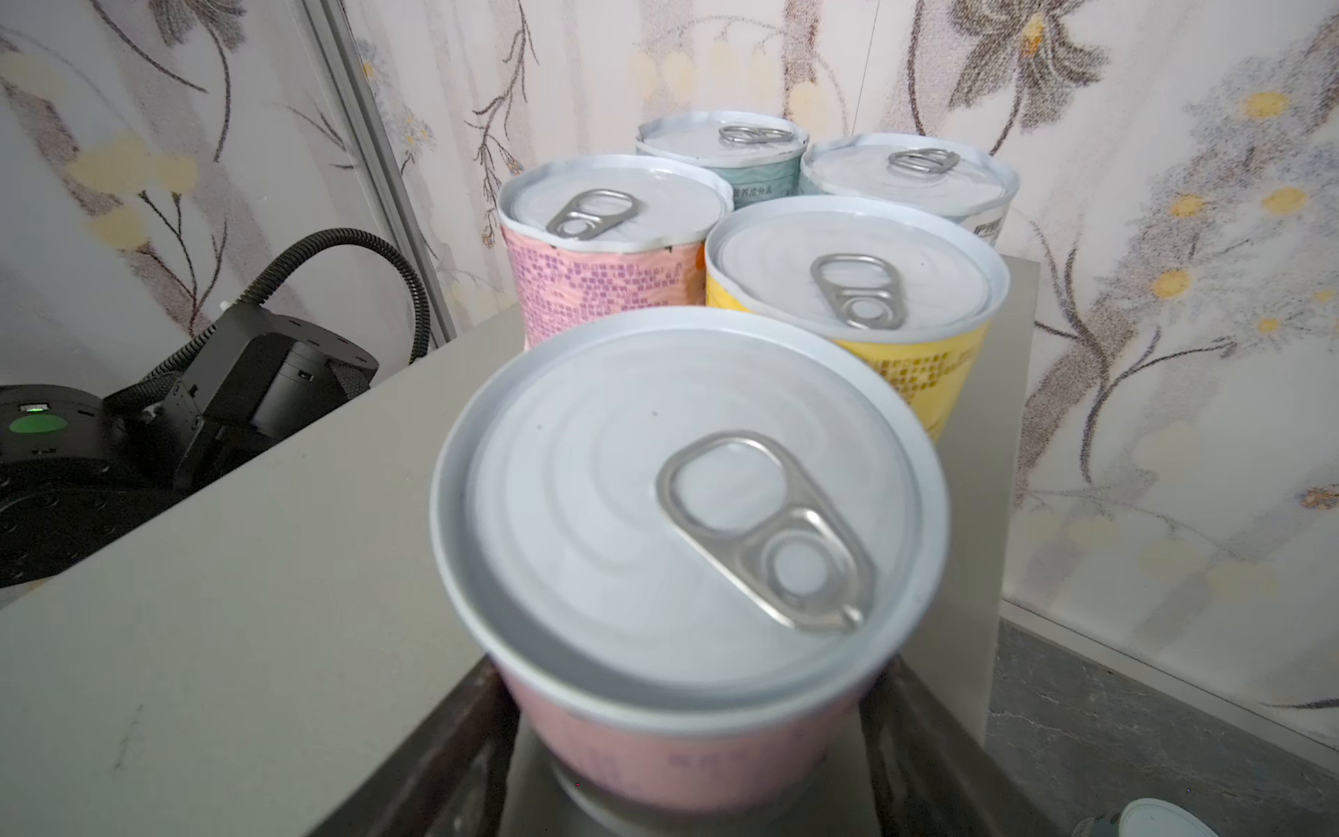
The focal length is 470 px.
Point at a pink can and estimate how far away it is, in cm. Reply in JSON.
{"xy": [690, 510], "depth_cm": 6.7}
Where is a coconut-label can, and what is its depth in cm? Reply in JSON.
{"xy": [936, 176], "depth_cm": 17.2}
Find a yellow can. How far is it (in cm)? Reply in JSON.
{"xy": [876, 274], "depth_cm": 12.0}
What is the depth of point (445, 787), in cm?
7.1
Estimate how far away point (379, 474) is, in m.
0.15
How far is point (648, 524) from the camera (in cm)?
6.5
